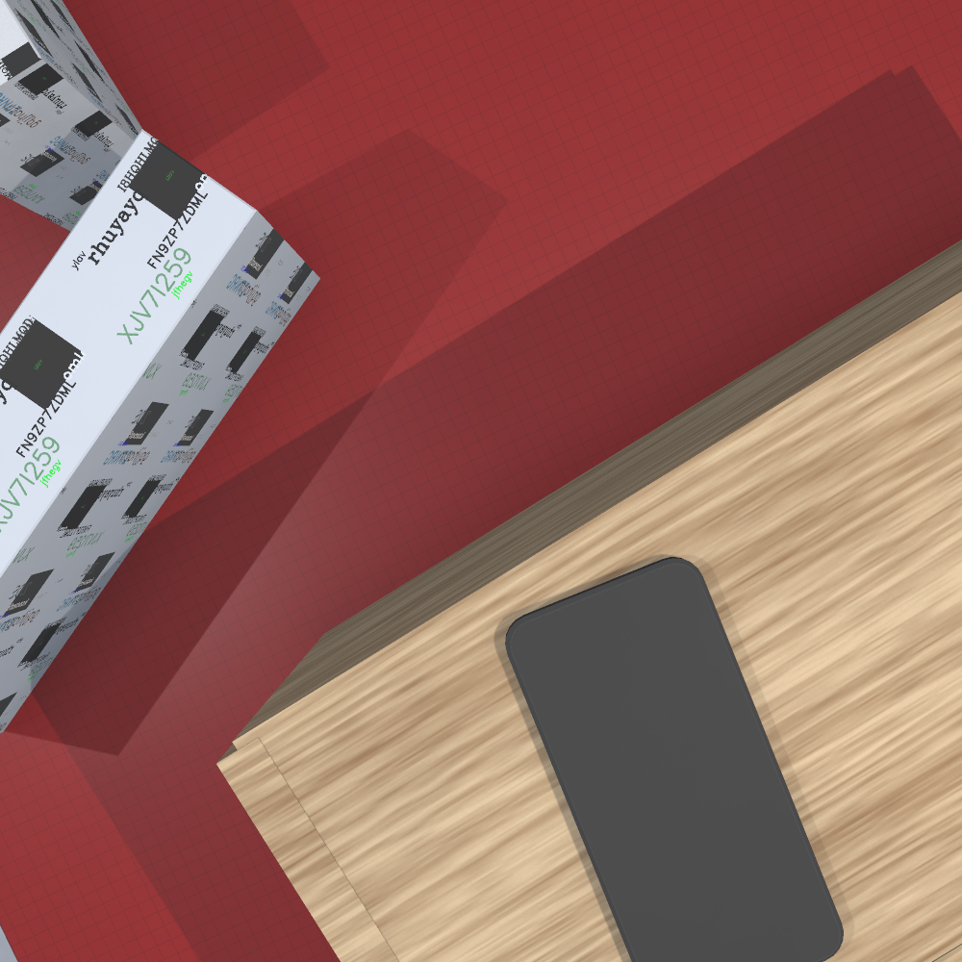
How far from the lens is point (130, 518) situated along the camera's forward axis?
1.990 ft

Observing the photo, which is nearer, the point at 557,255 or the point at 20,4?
the point at 20,4

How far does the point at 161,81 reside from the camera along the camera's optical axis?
0.650m

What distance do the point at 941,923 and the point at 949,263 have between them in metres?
0.294

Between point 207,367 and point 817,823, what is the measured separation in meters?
0.327

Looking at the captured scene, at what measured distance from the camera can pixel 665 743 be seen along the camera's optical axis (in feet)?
1.329

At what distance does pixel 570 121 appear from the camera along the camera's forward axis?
0.651 meters

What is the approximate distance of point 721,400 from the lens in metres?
0.570

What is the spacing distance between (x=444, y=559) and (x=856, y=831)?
293 millimetres

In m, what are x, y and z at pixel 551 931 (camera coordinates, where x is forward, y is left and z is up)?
(0.415, -0.024, -0.156)

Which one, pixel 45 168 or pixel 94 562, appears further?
pixel 94 562

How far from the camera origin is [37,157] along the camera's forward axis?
0.537 m

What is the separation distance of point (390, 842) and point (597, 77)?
0.428 m

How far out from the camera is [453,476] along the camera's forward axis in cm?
65.6

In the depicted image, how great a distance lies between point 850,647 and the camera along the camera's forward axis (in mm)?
413

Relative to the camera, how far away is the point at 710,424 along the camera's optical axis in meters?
0.487

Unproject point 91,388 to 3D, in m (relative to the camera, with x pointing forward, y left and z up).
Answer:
(0.467, 0.152, 0.036)

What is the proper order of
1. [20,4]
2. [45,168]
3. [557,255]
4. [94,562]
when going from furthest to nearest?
[557,255]
[94,562]
[45,168]
[20,4]

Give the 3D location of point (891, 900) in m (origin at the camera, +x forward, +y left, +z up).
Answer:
(0.415, -0.142, -0.145)

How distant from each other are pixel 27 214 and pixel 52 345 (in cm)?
22.2

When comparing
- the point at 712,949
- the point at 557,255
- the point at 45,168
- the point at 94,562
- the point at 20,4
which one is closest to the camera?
the point at 712,949

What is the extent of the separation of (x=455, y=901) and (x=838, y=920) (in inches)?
5.14

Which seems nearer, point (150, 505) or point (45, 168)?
point (45, 168)
